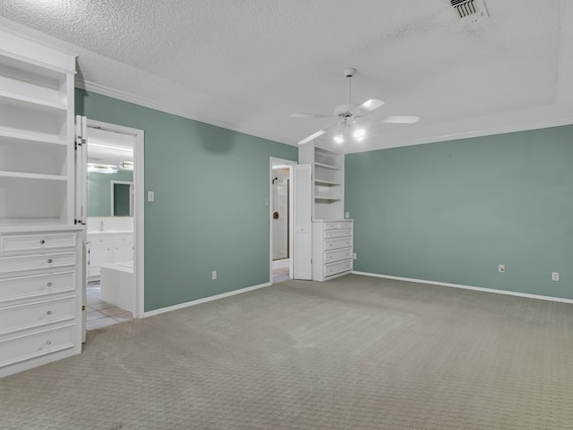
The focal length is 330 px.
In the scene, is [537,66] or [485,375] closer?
[485,375]

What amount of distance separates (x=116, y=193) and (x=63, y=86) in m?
3.69

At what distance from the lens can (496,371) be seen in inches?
94.8

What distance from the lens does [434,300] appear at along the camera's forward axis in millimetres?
4378

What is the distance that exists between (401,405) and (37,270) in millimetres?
2745

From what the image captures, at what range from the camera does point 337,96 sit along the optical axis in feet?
12.3

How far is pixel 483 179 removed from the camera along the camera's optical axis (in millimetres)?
4864

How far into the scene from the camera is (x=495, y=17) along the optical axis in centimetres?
222

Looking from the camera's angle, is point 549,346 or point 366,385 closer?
point 366,385

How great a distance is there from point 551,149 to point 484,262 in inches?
70.0

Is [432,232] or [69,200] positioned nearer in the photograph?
[69,200]

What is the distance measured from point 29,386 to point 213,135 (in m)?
3.19

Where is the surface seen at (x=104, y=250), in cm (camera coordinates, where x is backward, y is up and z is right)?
(-556, -60, -309)

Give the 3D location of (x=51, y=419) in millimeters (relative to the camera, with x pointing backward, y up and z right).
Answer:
(-1868, -1161, -1331)

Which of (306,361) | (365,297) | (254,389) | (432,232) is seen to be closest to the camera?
(254,389)

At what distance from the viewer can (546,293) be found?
173 inches

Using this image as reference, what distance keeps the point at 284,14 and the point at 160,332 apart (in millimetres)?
2957

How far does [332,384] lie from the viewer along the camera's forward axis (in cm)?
223

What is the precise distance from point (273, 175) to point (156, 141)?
4.50 m

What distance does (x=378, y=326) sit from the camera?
133 inches

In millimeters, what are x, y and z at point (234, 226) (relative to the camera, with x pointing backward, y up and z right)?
(-4664, -158, -746)

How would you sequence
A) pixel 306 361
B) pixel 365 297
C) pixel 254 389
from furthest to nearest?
pixel 365 297
pixel 306 361
pixel 254 389

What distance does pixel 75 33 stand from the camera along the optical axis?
248cm
